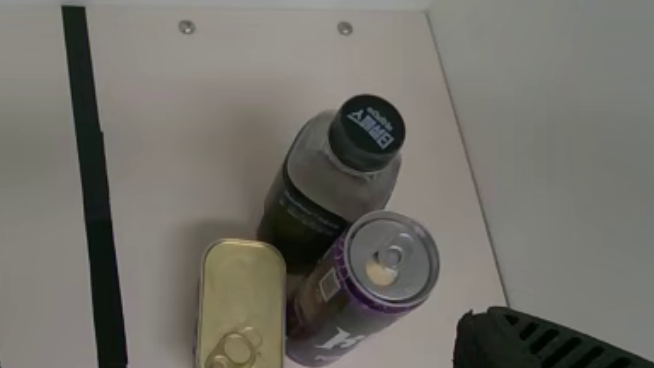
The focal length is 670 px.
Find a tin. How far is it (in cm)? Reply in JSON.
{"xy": [240, 316], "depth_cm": 43.5}
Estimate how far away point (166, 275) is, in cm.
48.1
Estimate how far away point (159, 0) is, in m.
0.547
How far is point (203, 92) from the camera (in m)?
0.535
